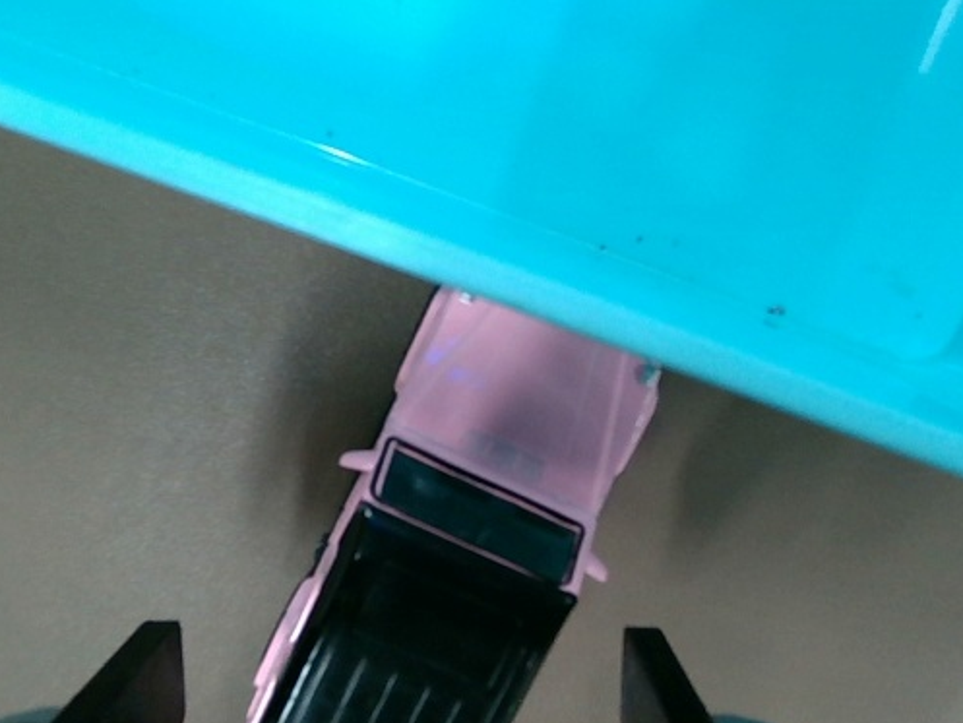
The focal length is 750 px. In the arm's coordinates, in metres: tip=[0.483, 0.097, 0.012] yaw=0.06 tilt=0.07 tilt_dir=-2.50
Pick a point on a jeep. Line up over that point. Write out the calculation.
Jeep: at (454, 619)
Where the gripper would land: (408, 640)
Gap right in the image ≈ 0.012 m
Gap up in the image ≈ 0.018 m
Image right, in the arm's axes = (cos(yaw), sin(yaw)) = (cos(0.06), sin(0.06)) = (0.998, 0.060)
Image up, in the arm's axes = (-sin(yaw), cos(yaw)) = (-0.060, 0.998)
Move = gap right × image right + gap up × image up = 0.012 × (0.998, 0.060) + 0.018 × (-0.060, 0.998) = (0.011, 0.019) m
New position = tip + move = (0.483, 0.097) + (0.011, 0.019) = (0.494, 0.116) m
Length of the move = √(0.011² + 0.019²) = 0.022 m
Lined up before the move (within 0.02 m)? 0.022 ≥ 0.02, so no
